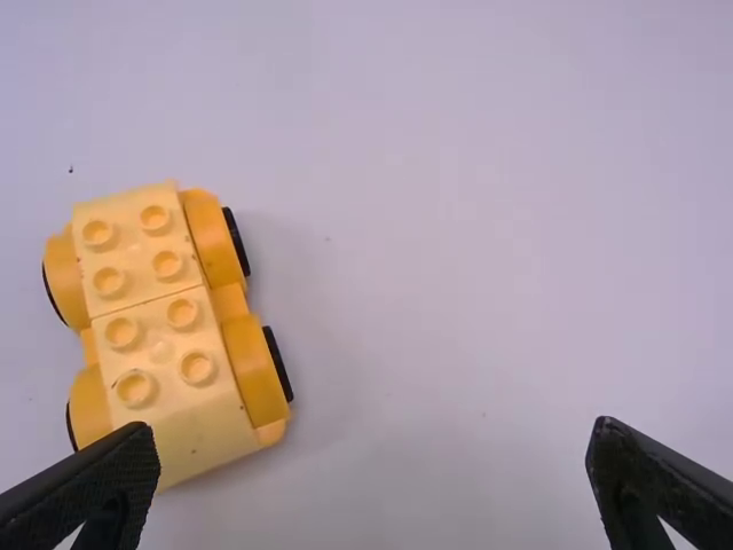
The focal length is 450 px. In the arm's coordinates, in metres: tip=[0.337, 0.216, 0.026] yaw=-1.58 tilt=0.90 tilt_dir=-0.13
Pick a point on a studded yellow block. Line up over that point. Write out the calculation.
Studded yellow block: pixel (179, 361)
Spot straight below the gripper: (344, 462)
Offset right in the image ~ -0.049 m
Offset up in the image ~ 0.023 m
Image right, in the arm's axes = (cos(yaw), sin(yaw)) = (cos(-1.58), sin(-1.58)) = (-0.009, -1.000)
Image up, in the arm's axes = (-sin(yaw), cos(yaw)) = (1.000, -0.009)
Move = offset right * image right + offset up * image up = -0.049 * (-0.009, -1.000) + 0.023 * (1.000, -0.009) = (0.023, 0.049) m
Goal = tip + move = (0.337, 0.216) + (0.023, 0.049) = (0.360, 0.265) m
Length of the move = sqrt(0.023**2 + 0.049**2) = 0.054 m
Lined up before the move (within 0.02 m)? 0.054 >= 0.02, so no
